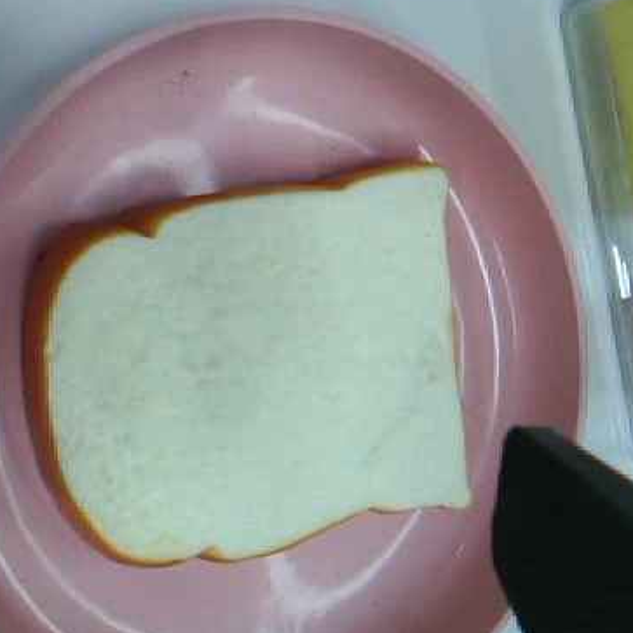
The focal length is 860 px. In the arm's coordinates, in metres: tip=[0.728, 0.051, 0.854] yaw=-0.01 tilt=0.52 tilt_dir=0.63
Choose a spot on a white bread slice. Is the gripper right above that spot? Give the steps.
White bread slice: at (241, 358)
Spot straight below the gripper: (1, 363)
Error right in the image ≈ 0.060 m
Error up in the image ≈ 0.002 m
Image right, in the arm's axes = (cos(yaw), sin(yaw)) = (cos(-0.01), sin(-0.01)) = (1.000, -0.010)
Image up, in the arm's axes = (-sin(yaw), cos(yaw)) = (0.010, 1.000)
Move = error right * image right + error up * image up = 0.060 * (1.000, -0.010) + 0.002 * (0.010, 1.000) = (0.060, 0.001) m
Goal = tip + move = (0.728, 0.051) + (0.060, 0.001) = (0.788, 0.052) m
Distance to move = sqrt(0.060^2 + 0.001^2) = 0.060 m
Lined up (within 0.02 m)? 0.060 >= 0.02, so no
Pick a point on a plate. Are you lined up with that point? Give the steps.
Plate: at (346, 628)
Spot straight below the gripper: (1, 363)
Error right in the image ≈ 0.110 m
Error up in the image ≈ -0.090 m
Image right, in the arm's axes = (cos(yaw), sin(yaw)) = (cos(-0.01), sin(-0.01)) = (1.000, -0.010)
Image up, in the arm's axes = (-sin(yaw), cos(yaw)) = (0.010, 1.000)
Move = error right * image right + error up * image up = 0.110 * (1.000, -0.010) + (-0.090) * (0.010, 1.000) = (0.109, -0.091) m
Goal = tip + move = (0.728, 0.051) + (0.109, -0.091) = (0.837, -0.040) m
Distance to move = sqrt(0.109^2 + (-0.091)^2) = 0.142 m
Lined up (within 0.02 m)? 0.142 >= 0.02, so no
